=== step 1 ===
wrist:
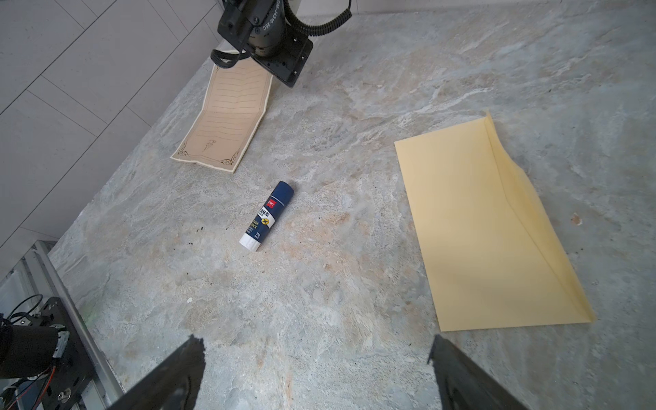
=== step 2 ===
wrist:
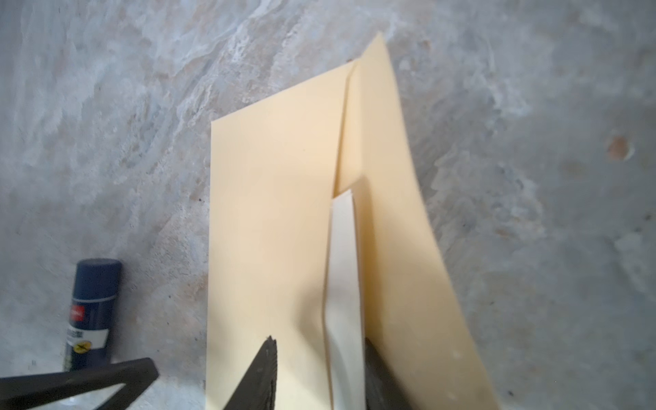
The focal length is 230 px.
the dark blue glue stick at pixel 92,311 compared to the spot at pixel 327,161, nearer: The spot at pixel 327,161
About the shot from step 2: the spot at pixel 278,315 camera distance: 13.3 cm
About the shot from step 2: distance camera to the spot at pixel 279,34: 15.0 cm
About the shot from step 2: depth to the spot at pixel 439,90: 11.5 cm
